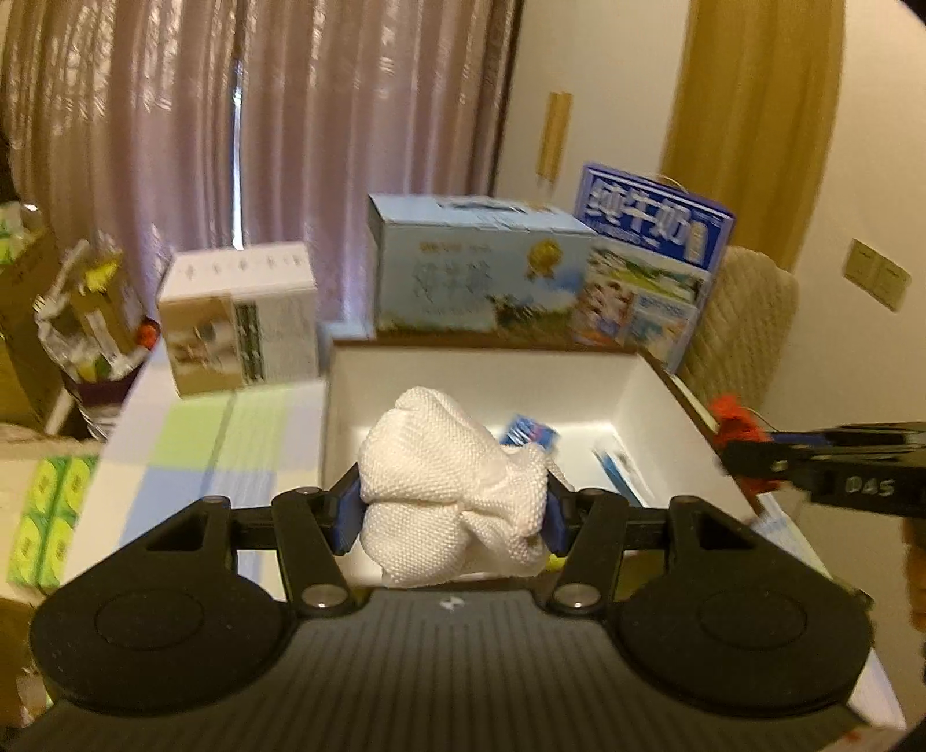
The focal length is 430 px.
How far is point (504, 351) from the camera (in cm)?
43.2
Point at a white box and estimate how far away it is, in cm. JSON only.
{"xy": [236, 312], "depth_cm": 41.8}
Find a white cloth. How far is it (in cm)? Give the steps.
Pixel: (458, 502)
Opposite edges: (361, 488), (546, 481)
Apparent size = √((546 − 361)² + (488 − 481)²) = 185 px
Physical size ≈ 5.6 cm
Depth = focal length × physical size / apparent size = 430 × 5.6 / 185 = 13.0 cm
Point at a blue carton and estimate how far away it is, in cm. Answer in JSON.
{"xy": [461, 262], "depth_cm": 48.3}
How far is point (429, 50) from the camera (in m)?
1.048
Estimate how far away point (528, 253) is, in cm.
50.1
